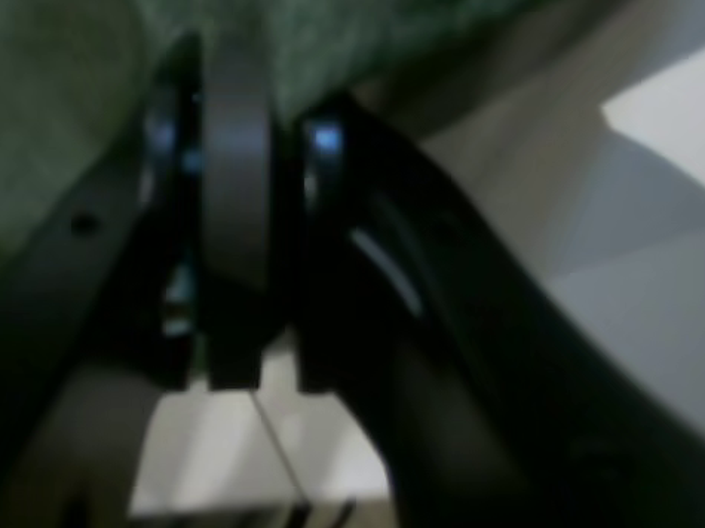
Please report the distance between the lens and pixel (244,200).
8.9 cm
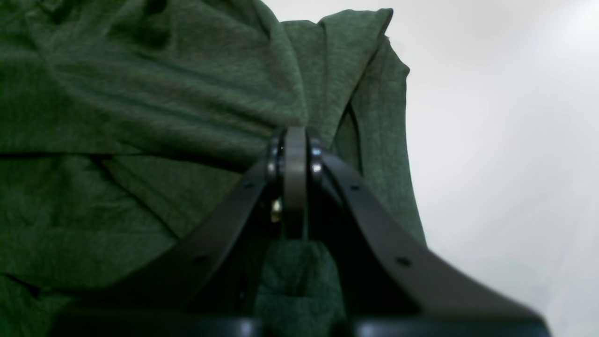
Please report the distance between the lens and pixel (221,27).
15.5 cm
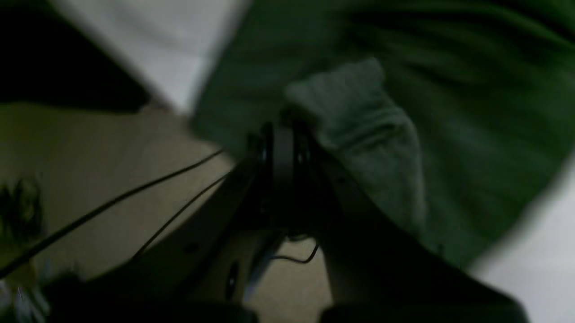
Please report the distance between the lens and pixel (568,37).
12.3 cm
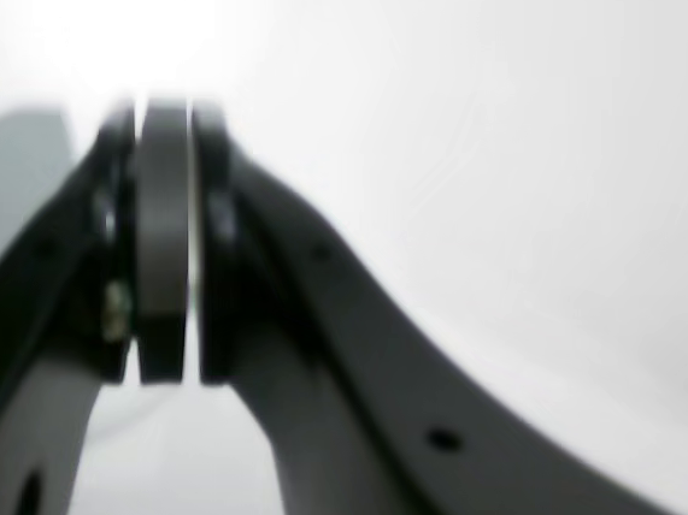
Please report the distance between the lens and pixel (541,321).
34.8 cm
